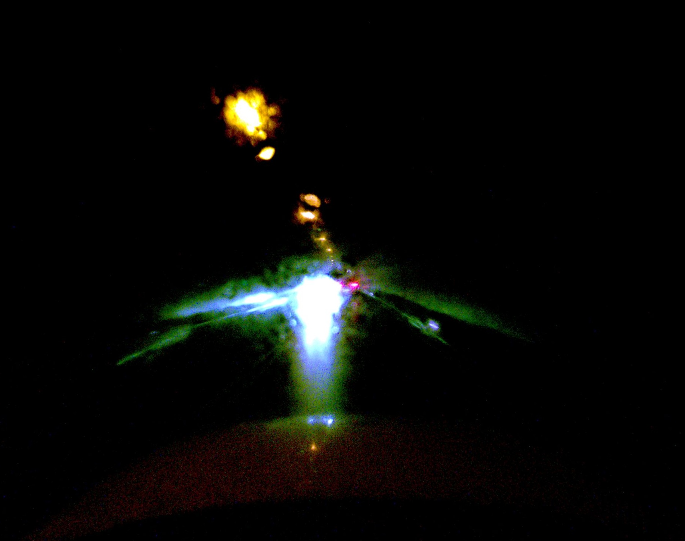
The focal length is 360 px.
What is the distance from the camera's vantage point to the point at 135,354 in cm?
413

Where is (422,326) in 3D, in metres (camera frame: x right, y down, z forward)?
(2.22, 1.53, 10.01)

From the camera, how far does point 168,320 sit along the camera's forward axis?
458 centimetres

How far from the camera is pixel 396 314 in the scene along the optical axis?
48.4 feet

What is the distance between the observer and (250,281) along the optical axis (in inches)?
978

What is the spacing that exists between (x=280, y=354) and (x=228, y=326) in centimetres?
151

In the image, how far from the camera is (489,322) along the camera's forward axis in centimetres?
898

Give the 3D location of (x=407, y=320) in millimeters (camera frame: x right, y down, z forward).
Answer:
(2228, 1711, 12356)

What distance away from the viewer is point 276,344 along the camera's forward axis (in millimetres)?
8787

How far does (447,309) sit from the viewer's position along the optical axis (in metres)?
12.8

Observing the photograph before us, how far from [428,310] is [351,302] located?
15.3 m

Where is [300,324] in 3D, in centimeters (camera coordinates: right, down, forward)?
(-140, 180, 1220)

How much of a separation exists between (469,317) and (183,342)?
25.9 feet

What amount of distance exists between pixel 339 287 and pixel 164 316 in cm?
2522

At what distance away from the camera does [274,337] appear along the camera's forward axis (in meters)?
8.97

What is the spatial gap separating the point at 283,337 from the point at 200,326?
3.87 metres

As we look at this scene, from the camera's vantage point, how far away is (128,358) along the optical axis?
12.9 feet

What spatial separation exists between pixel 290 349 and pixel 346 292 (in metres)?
21.4
